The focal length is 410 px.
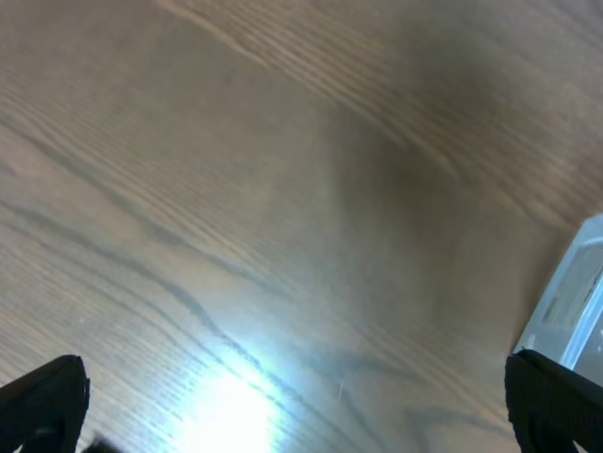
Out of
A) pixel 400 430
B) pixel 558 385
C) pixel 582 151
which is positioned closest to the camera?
pixel 558 385

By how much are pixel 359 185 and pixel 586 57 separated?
0.27 metres

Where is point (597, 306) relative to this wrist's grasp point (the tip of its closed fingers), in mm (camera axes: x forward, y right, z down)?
(186, 208, 22)

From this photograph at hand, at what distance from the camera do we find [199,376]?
0.38m

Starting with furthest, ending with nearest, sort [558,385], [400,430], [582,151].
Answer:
[582,151] → [400,430] → [558,385]

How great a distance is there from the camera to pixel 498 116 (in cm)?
39.9

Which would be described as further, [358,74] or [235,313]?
[358,74]

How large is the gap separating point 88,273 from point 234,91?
227 millimetres

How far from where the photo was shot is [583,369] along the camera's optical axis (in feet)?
1.20

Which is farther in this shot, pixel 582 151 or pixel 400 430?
pixel 582 151

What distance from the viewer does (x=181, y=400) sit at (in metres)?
0.38

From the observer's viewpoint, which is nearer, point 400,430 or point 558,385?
point 558,385

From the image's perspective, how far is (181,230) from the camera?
39.4cm

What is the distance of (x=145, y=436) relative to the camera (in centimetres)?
37.2

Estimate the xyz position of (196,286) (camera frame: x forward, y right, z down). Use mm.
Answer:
(387, -99, 56)

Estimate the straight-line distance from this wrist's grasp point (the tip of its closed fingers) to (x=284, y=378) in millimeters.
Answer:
298

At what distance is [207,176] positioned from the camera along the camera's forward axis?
0.40 m

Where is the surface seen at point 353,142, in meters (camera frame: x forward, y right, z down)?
(0.400, 0.051, -0.082)

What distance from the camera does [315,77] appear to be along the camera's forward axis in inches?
16.14

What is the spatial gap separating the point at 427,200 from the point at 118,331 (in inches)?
12.52

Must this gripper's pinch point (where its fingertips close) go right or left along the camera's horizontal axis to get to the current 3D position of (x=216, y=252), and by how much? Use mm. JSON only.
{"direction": "left", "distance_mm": 82}

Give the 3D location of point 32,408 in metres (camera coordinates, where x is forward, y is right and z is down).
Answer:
(0.076, -0.050, 0.034)

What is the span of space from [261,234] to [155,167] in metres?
0.12

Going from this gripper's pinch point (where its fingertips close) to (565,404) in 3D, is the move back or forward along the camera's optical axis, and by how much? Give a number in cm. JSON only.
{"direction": "back", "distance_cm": 2.2}

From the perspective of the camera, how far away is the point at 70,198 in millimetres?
402

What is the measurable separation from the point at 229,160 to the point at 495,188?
0.26 metres

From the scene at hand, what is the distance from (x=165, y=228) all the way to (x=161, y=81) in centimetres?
15.0
